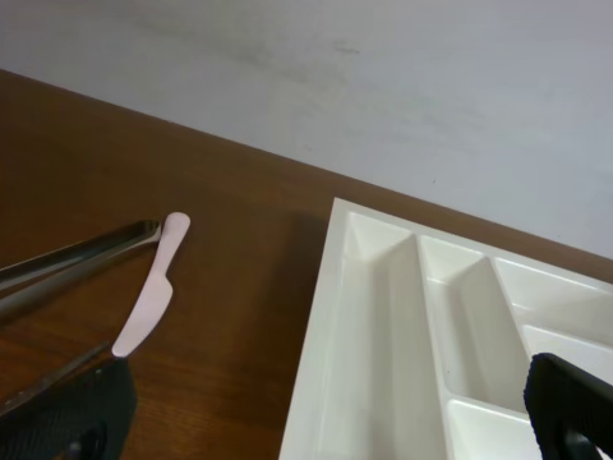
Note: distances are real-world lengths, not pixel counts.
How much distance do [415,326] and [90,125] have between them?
474 millimetres

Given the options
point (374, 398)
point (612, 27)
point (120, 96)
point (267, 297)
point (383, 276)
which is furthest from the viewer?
point (120, 96)

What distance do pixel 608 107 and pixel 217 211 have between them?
0.529m

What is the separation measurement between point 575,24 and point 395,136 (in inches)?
10.22

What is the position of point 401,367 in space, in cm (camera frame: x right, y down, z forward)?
(7.3, 10.5, 31.3)

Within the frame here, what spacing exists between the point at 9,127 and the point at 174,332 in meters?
0.363

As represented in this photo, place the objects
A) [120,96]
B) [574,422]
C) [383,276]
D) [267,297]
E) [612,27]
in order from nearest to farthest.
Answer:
[574,422], [267,297], [383,276], [612,27], [120,96]

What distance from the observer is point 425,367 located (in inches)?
11.08

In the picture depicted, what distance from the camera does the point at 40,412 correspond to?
70 millimetres

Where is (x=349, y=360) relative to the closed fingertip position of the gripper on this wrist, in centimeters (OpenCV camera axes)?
(2.8, 6.8, 22.6)

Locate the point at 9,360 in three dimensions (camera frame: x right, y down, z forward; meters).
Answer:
(-0.178, 0.079, 0.259)

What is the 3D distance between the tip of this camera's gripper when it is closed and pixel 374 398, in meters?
0.225

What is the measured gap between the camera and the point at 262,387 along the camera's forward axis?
0.285 meters

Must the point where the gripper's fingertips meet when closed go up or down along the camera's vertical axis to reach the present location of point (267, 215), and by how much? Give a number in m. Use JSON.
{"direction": "up", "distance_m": 0.050}

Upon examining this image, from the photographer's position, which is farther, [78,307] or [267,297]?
[267,297]

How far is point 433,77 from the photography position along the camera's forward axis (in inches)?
21.55

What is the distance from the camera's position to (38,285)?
308 millimetres

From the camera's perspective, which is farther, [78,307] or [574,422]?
[78,307]

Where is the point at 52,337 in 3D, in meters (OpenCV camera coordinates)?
(-0.164, 0.070, 0.279)

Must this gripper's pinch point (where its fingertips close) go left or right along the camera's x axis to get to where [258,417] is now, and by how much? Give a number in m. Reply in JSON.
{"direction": "left", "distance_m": 0.036}

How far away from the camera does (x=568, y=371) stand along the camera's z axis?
0.254ft

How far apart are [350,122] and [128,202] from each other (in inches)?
12.62

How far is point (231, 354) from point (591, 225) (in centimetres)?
59.7

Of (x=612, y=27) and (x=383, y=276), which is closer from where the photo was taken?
(x=383, y=276)

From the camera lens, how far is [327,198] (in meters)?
0.547

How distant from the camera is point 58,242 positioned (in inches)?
13.97

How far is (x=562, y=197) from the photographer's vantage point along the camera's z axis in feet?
1.970
